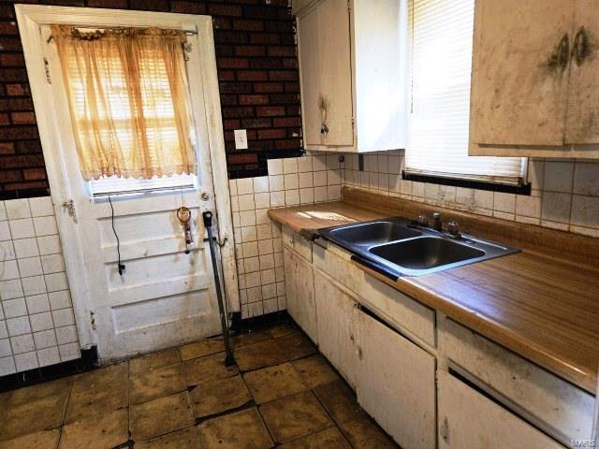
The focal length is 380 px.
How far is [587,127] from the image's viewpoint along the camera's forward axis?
3.43ft

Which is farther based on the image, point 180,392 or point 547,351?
point 180,392

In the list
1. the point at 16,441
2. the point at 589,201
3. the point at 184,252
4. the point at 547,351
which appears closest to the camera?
the point at 547,351

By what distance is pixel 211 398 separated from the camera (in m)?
2.16

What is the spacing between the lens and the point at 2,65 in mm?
2074

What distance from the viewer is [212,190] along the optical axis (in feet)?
8.51

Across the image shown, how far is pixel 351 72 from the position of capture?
209 centimetres

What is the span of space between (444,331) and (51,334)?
7.70 feet

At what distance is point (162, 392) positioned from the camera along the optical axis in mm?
2232

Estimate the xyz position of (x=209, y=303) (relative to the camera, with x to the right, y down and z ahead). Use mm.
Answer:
(-646, 566, 2742)

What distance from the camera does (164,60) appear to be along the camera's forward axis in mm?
2297

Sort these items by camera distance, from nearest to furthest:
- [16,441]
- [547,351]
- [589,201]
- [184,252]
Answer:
[547,351] → [589,201] → [16,441] → [184,252]

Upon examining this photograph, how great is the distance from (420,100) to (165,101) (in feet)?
4.95

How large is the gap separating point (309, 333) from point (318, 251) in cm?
68

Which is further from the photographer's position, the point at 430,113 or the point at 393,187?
the point at 393,187

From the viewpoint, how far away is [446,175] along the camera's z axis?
201 cm

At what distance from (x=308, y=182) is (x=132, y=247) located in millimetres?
1296

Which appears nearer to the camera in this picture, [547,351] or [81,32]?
[547,351]

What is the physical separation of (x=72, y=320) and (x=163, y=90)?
1.55 m

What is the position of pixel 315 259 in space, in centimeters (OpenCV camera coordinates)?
(10, 20, 223)

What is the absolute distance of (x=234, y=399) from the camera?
213 centimetres

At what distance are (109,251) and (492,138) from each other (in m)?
2.22

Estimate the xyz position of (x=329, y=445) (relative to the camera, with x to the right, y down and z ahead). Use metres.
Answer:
(0.14, 1.03, 1.78)
